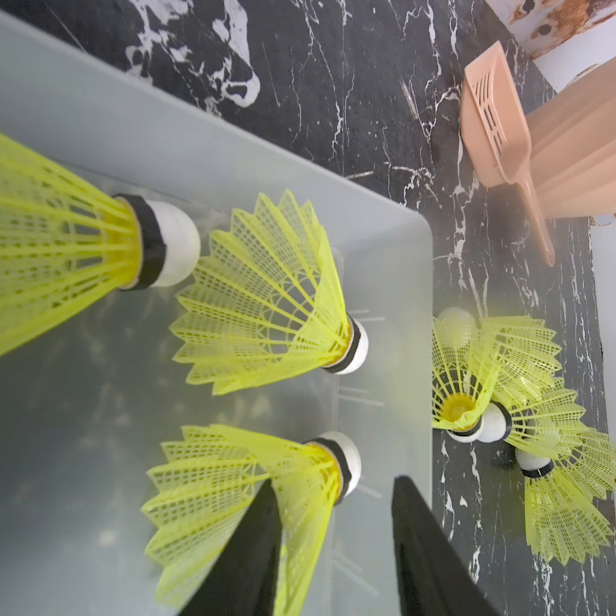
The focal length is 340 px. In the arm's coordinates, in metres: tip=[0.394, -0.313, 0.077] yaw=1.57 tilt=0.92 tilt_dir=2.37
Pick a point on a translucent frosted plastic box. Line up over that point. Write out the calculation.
Translucent frosted plastic box: at (3, 495)
Where the gripper would land: (292, 473)
Gap right in the image ≈ -0.070 m
Gap up in the image ≈ 0.000 m
Image right, in the arm's axes = (cos(yaw), sin(yaw)) = (cos(1.57), sin(1.57)) = (0.001, 1.000)
Image up, in the arm's axes = (-sin(yaw), cos(yaw)) = (-1.000, 0.001)
Move = gap right × image right + gap up × image up = -0.070 × (0.001, 1.000) + 0.000 × (-1.000, 0.001) = (0.000, -0.070) m
Target = tip + move = (0.394, -0.313) + (0.000, -0.070) = (0.394, -0.383) m
Length of the move = √(0.000² + (-0.070)²) = 0.070 m
Lined up before the move (within 0.02 m)? 0.070 ≥ 0.02, so no
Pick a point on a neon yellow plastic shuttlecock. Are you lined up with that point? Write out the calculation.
Neon yellow plastic shuttlecock: at (212, 473)
Where the gripper would land: (292, 473)
Gap right in the image ≈ -0.014 m
Gap up in the image ≈ -0.004 m
Image right, in the arm's axes = (cos(yaw), sin(yaw)) = (cos(1.57), sin(1.57)) = (0.001, 1.000)
Image up, in the arm's axes = (-sin(yaw), cos(yaw)) = (-1.000, 0.001)
Move = gap right × image right + gap up × image up = -0.014 × (0.001, 1.000) + (-0.004) × (-1.000, 0.001) = (0.004, -0.014) m
Target = tip + move = (0.394, -0.313) + (0.004, -0.014) = (0.398, -0.327) m
Length of the move = √(0.004² + (-0.014)²) = 0.015 m
Lined up (within 0.02 m)? 0.015 < 0.02, so yes
